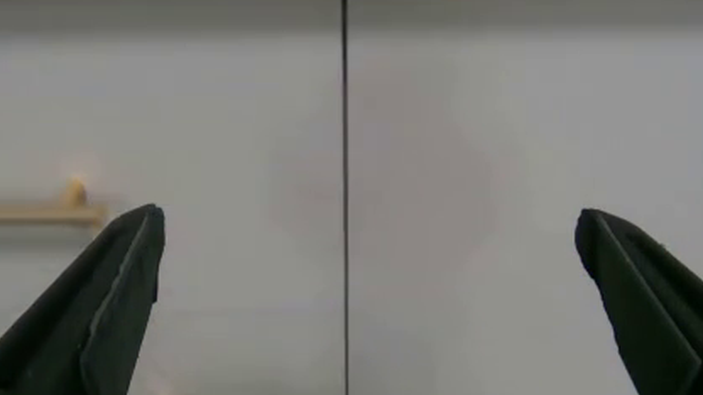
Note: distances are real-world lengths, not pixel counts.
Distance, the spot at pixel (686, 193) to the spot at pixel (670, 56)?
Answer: approximately 9.9 centimetres
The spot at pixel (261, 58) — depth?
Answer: approximately 26.6 centimetres
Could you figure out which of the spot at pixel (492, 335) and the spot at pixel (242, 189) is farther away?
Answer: the spot at pixel (492, 335)
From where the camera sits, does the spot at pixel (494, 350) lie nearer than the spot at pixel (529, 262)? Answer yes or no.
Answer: no
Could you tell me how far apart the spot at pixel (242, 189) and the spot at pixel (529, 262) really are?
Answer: approximately 19.4 centimetres
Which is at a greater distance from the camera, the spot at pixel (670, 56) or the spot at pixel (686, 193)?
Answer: the spot at pixel (686, 193)
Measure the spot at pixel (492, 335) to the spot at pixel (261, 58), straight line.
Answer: approximately 27.8 centimetres
